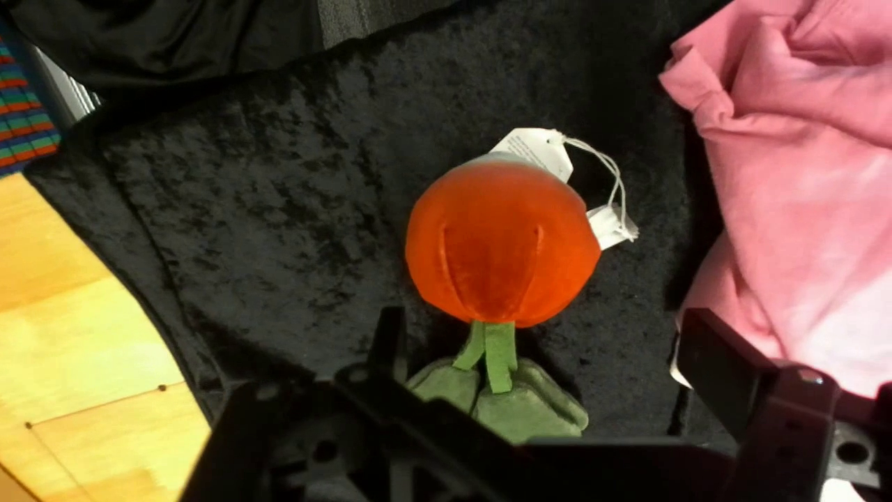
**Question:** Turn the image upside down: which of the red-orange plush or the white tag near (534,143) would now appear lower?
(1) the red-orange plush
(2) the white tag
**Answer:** (2) the white tag

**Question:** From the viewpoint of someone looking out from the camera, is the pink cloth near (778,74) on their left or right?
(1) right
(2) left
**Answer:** (1) right

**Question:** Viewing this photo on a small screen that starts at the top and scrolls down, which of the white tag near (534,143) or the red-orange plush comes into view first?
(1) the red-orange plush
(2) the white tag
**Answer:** (2) the white tag

